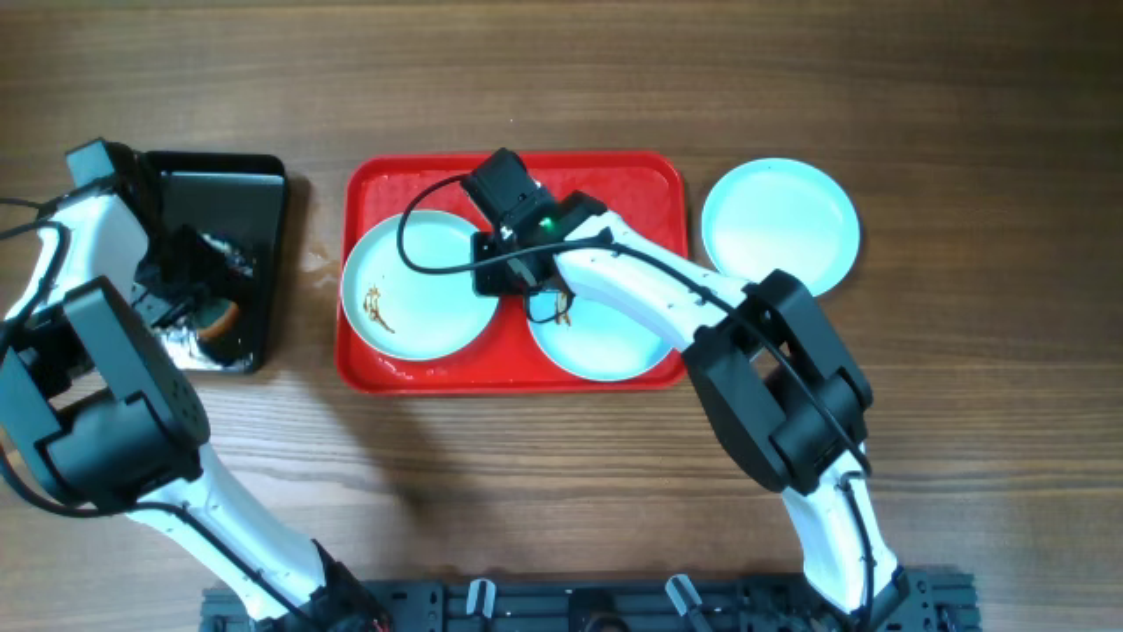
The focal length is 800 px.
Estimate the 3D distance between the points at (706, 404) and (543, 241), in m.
0.20
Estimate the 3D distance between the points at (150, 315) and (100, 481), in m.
0.36
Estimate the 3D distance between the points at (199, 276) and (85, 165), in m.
0.15
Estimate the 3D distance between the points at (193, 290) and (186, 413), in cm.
35.6
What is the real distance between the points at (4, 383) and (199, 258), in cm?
38.1
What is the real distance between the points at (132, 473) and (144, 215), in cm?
26.7
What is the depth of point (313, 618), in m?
0.68
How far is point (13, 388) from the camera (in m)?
0.48
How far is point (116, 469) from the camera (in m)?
0.50
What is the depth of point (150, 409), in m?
0.50
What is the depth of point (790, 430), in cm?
52.0
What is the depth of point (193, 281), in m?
0.83
